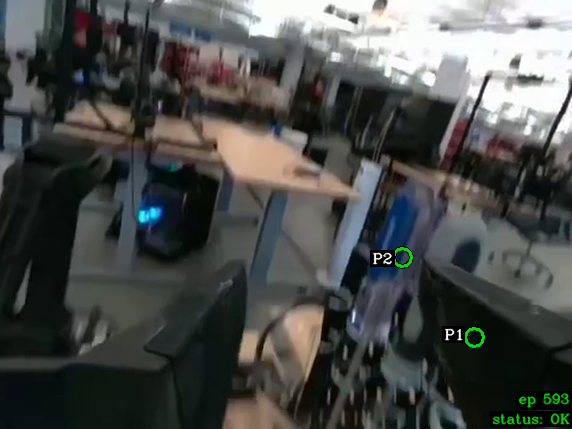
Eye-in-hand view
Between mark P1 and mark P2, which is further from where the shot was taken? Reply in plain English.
Probably mark P2.
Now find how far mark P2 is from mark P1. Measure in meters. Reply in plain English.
That's roughly 0.17 meters.
